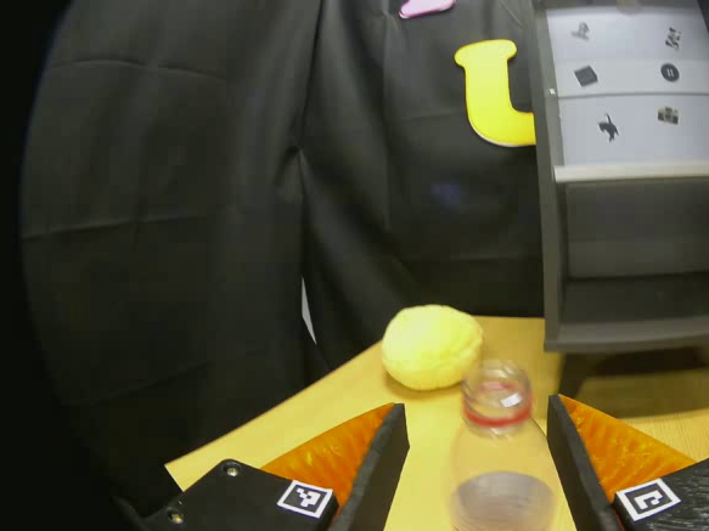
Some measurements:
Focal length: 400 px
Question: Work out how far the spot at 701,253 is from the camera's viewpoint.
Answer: Approx. 0.538 m

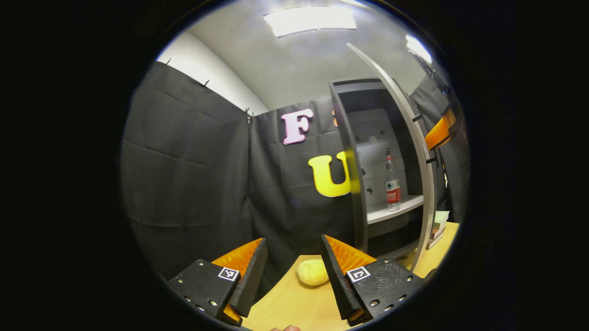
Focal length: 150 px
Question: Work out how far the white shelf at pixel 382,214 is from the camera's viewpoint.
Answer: Approx. 0.479 m

